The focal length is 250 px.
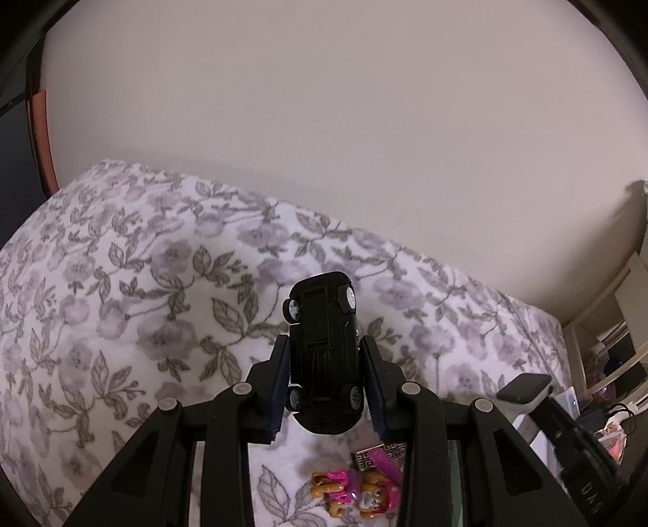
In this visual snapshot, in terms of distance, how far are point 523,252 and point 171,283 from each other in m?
0.562

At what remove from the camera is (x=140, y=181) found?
38.3 centimetres

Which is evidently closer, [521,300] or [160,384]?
[160,384]

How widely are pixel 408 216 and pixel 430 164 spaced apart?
0.095 m

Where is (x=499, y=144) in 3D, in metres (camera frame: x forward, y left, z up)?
(0.255, -0.259, 0.197)

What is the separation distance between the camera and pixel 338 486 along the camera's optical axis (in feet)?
0.471

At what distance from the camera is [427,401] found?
0.226 ft

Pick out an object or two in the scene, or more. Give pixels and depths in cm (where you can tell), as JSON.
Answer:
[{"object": "smartwatch", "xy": [527, 389]}, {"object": "black toy car", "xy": [324, 357], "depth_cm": 10.2}, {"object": "floral bedspread", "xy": [122, 284], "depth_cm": 24.2}]

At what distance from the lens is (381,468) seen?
0.536ft

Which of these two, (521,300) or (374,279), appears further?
(521,300)

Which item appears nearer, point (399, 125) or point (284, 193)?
point (399, 125)

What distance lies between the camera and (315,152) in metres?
0.358

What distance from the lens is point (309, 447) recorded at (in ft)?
0.614

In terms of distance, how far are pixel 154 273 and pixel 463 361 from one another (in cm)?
41.5

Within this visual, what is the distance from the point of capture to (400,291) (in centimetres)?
33.0

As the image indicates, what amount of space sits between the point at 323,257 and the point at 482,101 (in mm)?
331

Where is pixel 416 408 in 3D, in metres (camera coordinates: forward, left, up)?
(0.067, -0.029, -0.040)

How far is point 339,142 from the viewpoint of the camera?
0.337 meters
